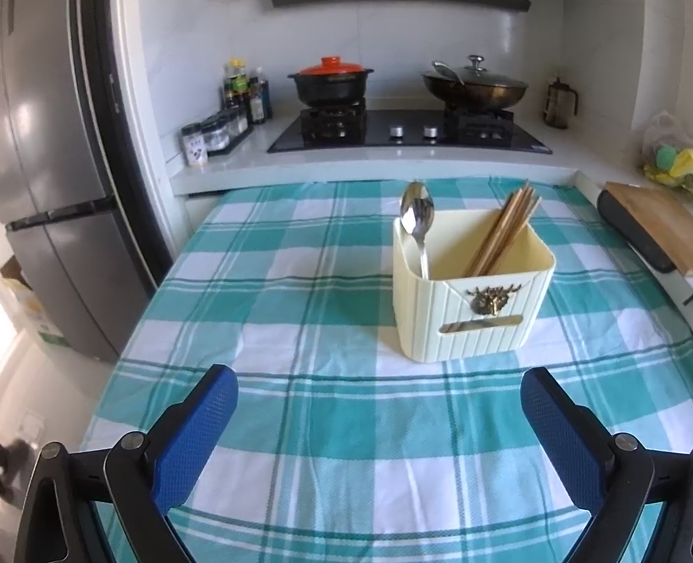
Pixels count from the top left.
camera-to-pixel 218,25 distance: 85.9 cm.
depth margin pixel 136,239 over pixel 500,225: 43.4 cm.
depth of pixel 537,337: 37.8 cm.
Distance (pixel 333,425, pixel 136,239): 78.7 cm.
